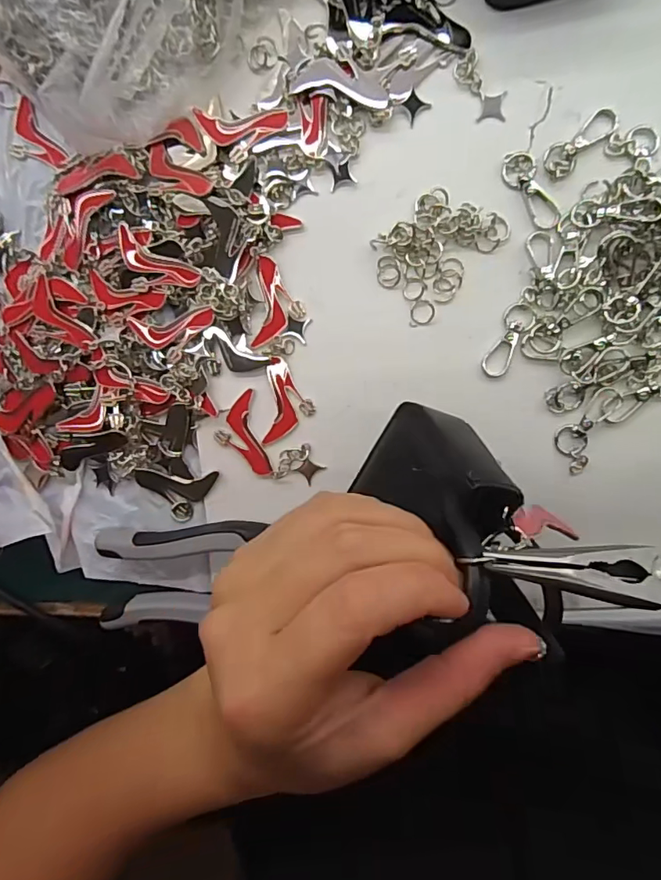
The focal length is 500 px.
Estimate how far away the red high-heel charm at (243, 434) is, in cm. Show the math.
Opposite edges: (244, 391), (265, 477)
Actual size: about 4.8 cm
Size in the image = sqrt((265 - 244)^2 + (477 - 391)^2) = 89 px
Distance from the camera = focal length * actual size / size in the image = 500 * 4.8 / 89 = 27.0 cm
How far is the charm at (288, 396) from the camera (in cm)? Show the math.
Opposite edges: (275, 357), (269, 446)
Actual size: about 4.7 cm
Size in the image = sqrt((275 - 269)^2 + (446 - 357)^2) = 89 px
Distance from the camera = focal length * actual size / size in the image = 500 * 4.7 / 89 = 26.4 cm
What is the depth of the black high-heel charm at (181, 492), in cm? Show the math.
Opposite edges: (133, 475), (219, 477)
Actual size: about 4.8 cm
Size in the image = sqrt((219 - 133)^2 + (477 - 475)^2) = 86 px
Distance from the camera = focal length * actual size / size in the image = 500 * 4.8 / 86 = 27.9 cm
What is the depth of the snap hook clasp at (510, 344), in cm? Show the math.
Opposite edges: (525, 303), (488, 378)
Actual size: about 4.3 cm
Size in the image = sqrt((525 - 488)^2 + (378 - 303)^2) = 84 px
Distance from the camera = focal length * actual size / size in the image = 500 * 4.3 / 84 = 25.6 cm
